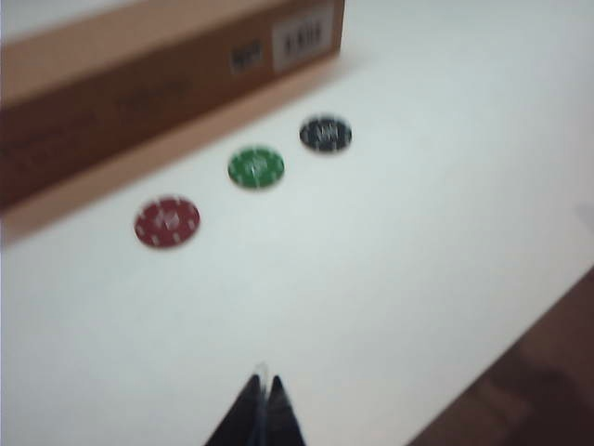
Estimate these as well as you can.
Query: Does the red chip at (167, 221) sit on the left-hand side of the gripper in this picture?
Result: yes
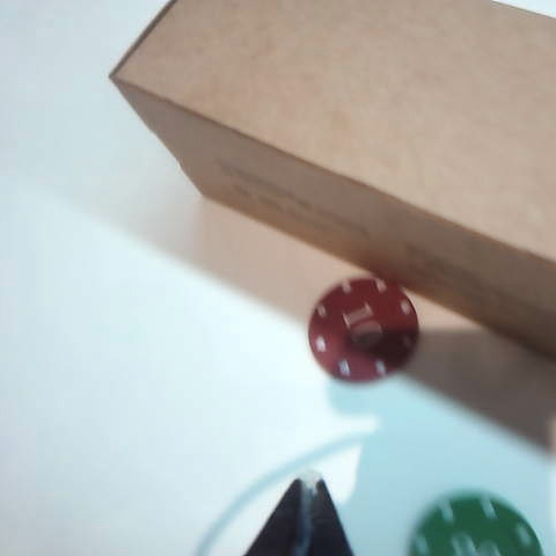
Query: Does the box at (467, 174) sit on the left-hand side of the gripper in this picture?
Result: no
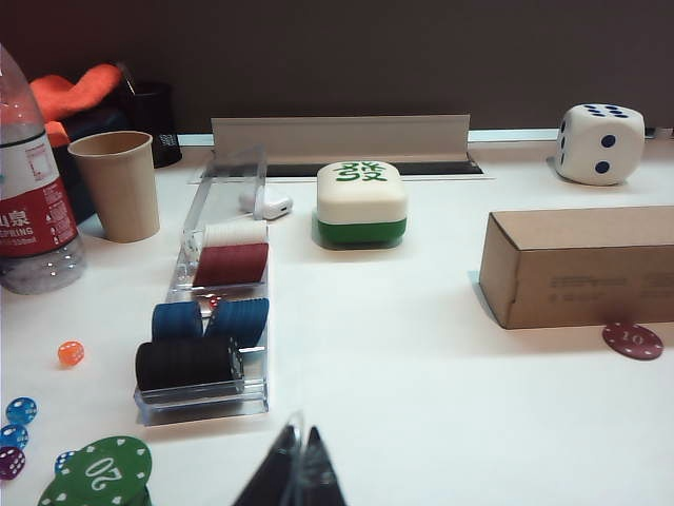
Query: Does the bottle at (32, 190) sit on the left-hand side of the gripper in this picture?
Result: yes
